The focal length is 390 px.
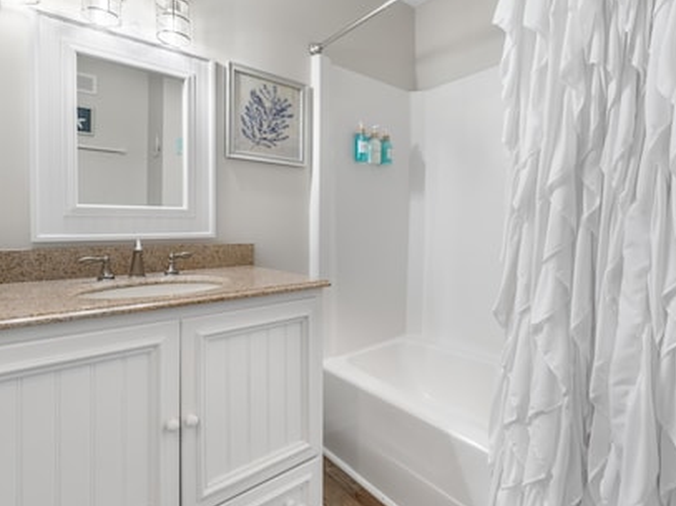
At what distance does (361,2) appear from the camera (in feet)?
7.01

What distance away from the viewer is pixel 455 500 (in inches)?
54.8

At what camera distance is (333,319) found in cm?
209

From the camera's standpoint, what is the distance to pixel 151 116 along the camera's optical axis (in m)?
1.47

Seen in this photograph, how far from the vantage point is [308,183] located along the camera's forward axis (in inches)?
78.3

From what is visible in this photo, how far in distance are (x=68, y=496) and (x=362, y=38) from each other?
2.30 metres

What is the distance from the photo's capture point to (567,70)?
34.4 inches

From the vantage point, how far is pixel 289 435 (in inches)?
51.2

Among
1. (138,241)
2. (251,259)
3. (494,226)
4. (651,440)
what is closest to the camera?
(651,440)

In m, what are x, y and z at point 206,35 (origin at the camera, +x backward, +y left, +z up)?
(-1.56, 0.55, 0.92)

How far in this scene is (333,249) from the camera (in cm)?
208

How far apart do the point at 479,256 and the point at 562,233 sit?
1363 millimetres

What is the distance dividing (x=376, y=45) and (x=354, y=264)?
1.30 m

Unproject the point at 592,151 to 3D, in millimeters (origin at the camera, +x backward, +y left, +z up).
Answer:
(-876, -569, 231)

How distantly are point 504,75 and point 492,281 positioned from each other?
1357 millimetres

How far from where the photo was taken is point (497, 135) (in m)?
2.08

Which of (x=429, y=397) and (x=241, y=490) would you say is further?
(x=429, y=397)

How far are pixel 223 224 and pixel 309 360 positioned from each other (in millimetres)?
730

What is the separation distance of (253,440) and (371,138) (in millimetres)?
1616

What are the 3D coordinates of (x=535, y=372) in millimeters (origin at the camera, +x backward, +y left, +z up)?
(-943, -458, -273)

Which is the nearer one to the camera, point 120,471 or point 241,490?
point 120,471

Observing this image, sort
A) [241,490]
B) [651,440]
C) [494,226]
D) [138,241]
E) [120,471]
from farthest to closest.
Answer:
[494,226] → [138,241] → [241,490] → [120,471] → [651,440]

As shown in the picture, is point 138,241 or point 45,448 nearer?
point 45,448
